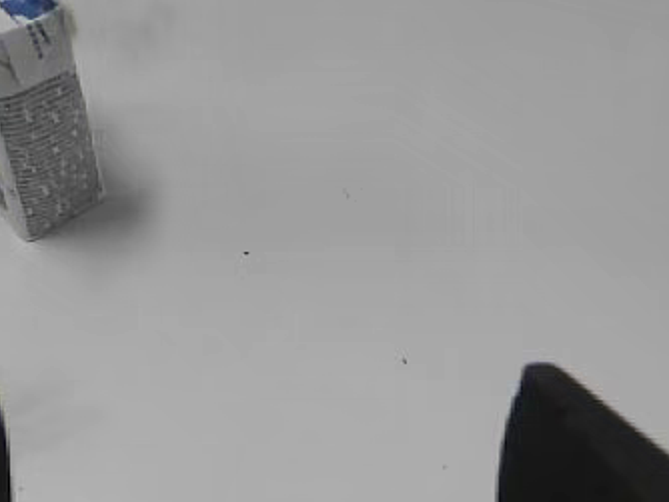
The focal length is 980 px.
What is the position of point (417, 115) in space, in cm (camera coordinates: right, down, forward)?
(3.8, -6.2, 45.3)

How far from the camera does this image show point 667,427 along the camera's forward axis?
1.183ft

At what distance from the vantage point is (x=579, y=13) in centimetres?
49.8

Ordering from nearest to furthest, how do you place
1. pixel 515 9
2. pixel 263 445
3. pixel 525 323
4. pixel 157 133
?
1. pixel 263 445
2. pixel 525 323
3. pixel 157 133
4. pixel 515 9

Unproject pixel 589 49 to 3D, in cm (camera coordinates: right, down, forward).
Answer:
(12.2, -9.7, 48.2)

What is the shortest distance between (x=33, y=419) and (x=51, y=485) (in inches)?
1.09

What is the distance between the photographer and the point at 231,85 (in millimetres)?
461

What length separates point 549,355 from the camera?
0.377 meters

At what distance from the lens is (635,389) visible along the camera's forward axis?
1.213 feet

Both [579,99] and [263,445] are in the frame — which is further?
[579,99]

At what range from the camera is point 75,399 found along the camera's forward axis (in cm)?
35.7

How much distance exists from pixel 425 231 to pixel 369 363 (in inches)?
2.71

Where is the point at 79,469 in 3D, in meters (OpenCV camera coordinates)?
(-0.089, 0.077, 0.340)

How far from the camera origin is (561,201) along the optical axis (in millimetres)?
424

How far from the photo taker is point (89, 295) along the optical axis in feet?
1.266

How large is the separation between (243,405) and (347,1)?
23.6 cm

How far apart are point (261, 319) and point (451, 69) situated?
6.58 inches

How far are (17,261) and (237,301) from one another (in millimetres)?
93

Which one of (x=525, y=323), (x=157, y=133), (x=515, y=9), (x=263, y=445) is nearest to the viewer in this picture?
(x=263, y=445)

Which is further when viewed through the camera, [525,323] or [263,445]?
[525,323]

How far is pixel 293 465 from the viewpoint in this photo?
1.132 ft

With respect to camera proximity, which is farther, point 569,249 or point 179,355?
point 569,249

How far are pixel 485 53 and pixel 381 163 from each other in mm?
89
